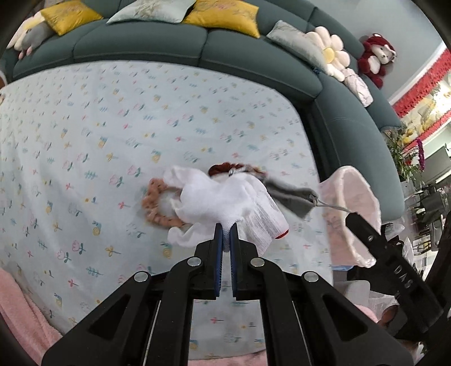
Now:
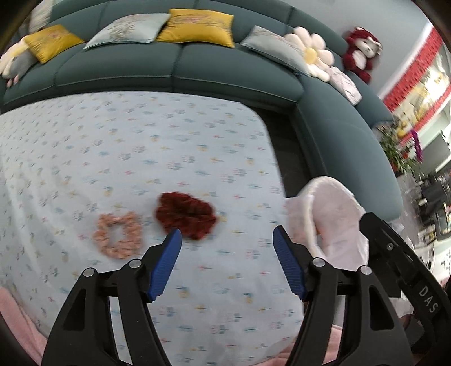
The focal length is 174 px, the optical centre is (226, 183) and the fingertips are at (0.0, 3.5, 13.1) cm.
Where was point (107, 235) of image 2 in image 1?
[158, 202]
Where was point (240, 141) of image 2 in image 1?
[281, 124]
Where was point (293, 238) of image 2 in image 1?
[326, 217]
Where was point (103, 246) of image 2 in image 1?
[152, 214]
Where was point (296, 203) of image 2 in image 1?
[329, 185]
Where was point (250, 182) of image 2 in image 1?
[293, 161]
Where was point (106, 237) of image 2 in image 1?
[157, 205]
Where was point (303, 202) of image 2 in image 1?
[335, 185]
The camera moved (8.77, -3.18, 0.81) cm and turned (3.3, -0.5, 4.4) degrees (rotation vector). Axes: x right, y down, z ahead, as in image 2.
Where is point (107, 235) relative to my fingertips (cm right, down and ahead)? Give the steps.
In image 1: (158, 202)
Lens distortion: too large to triangulate
Estimated depth ≈ 19.9 cm
Right of the camera ≈ -17.0 cm
Down from the camera ≈ 7.6 cm
From the fingertips = (right, down, depth) − fingertips = (-17.0, 7.6, 19.9) − (0.0, 3.5, 13.1) = (-17.0, 4.1, 6.8) cm
Would closing now pinch that exact spot? no
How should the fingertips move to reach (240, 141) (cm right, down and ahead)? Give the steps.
In image 1: (281, 124)
Lens distortion: too large to triangulate
Estimated depth ≈ 36.5 cm
Right of the camera ≈ 3.1 cm
Down from the camera ≈ -8.9 cm
From the fingertips = (right, down, depth) − fingertips = (3.1, -8.9, 36.5) − (0.0, 3.5, 13.1) = (3.1, -12.4, 23.4) cm
Would closing now pinch that exact spot? no
